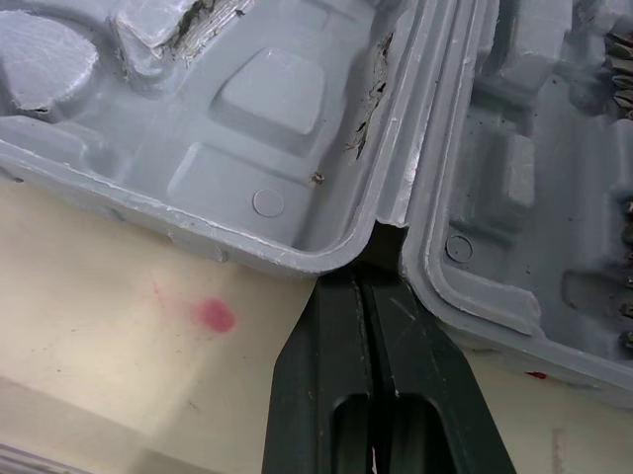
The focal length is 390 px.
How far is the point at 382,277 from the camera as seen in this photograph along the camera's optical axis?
0.079 meters

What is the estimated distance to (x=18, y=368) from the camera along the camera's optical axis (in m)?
0.086

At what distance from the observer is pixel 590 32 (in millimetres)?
142

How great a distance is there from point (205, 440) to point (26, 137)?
7.6cm

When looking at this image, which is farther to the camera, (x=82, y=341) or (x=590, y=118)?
(x=590, y=118)

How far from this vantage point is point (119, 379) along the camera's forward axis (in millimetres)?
88

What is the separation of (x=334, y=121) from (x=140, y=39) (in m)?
0.056

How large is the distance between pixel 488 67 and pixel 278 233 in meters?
0.091

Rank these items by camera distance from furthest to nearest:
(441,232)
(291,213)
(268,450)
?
(291,213), (441,232), (268,450)

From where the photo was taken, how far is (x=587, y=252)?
0.108m

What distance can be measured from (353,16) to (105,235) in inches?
4.27

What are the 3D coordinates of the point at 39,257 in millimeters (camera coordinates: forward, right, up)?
(93, -68, -4)

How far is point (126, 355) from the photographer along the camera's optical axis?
9.0 cm

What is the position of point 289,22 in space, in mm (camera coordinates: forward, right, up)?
(129, -10, 73)

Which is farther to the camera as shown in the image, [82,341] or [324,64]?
[324,64]

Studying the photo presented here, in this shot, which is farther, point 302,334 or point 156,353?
point 156,353

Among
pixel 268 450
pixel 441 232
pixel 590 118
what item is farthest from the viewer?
pixel 590 118

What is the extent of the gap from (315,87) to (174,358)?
0.271 ft

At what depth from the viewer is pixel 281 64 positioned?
116 mm

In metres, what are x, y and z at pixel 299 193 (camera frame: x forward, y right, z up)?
(0.108, -0.006, 0.013)

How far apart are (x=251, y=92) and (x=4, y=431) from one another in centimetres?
10.0

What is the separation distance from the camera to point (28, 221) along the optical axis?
9.3 cm

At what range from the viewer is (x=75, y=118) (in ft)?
0.320
